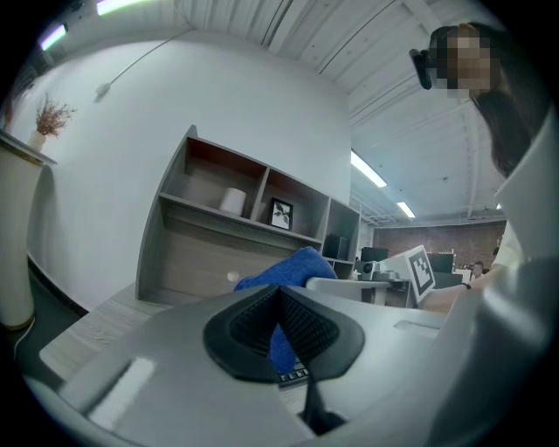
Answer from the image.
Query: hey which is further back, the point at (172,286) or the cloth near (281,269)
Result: It's the point at (172,286).
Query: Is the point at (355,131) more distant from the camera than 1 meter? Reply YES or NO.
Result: YES
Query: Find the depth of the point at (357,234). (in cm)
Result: The camera is 66 centimeters from the point at (357,234).
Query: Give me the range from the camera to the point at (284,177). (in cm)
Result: I'd estimate 51 centimeters.
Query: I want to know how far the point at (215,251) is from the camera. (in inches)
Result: Roughly 19 inches.
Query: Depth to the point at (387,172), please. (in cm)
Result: Estimated at 223 centimeters.
